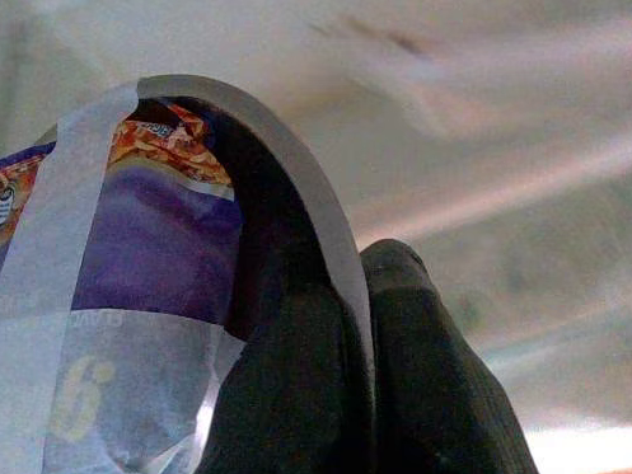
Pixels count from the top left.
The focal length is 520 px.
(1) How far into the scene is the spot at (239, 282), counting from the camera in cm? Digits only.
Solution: 10.5
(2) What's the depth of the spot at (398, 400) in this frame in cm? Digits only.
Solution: 6.1
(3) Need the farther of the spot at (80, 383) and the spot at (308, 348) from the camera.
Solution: spot at (80, 383)
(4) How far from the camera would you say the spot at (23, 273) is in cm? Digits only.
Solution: 10.3
